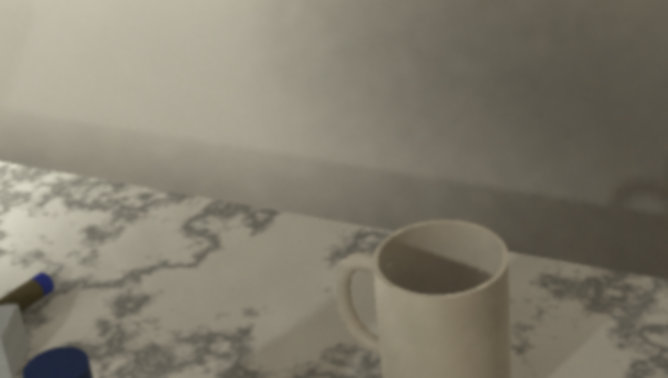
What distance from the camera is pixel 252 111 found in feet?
4.02

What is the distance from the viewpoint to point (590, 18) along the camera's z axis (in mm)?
1003

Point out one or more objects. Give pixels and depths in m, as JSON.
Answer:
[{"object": "mug", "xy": [438, 335], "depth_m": 0.637}]

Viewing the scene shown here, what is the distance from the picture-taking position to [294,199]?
1.26 meters

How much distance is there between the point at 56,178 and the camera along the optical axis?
3.244 feet

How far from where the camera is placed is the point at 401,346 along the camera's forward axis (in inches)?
25.70

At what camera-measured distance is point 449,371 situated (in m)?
0.65
